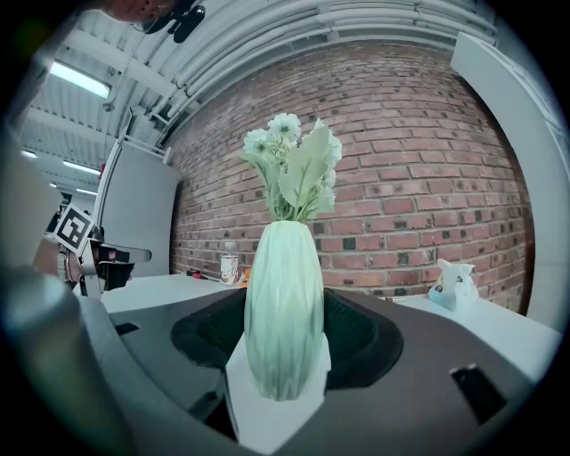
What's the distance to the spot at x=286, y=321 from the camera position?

7.1 centimeters

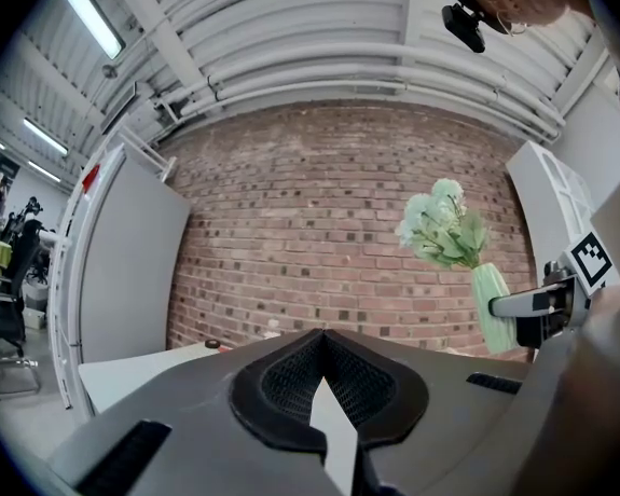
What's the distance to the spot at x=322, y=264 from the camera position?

71.4 centimeters

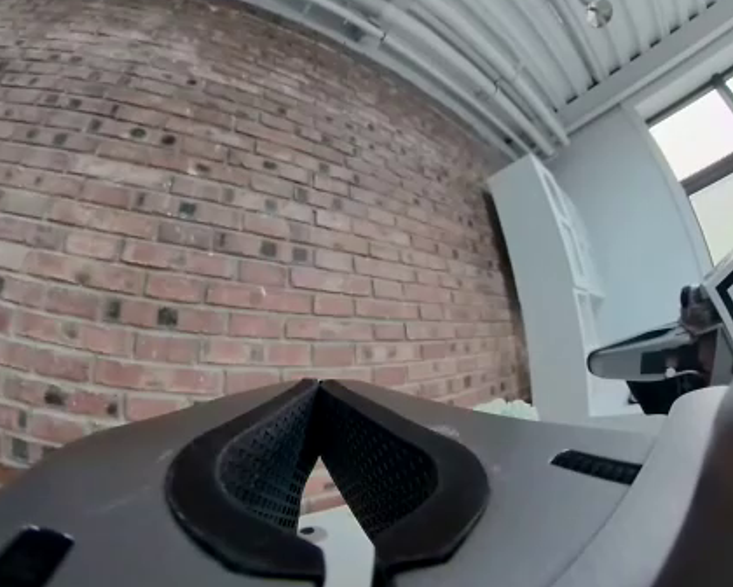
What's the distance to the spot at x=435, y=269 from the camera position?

91.7 centimeters

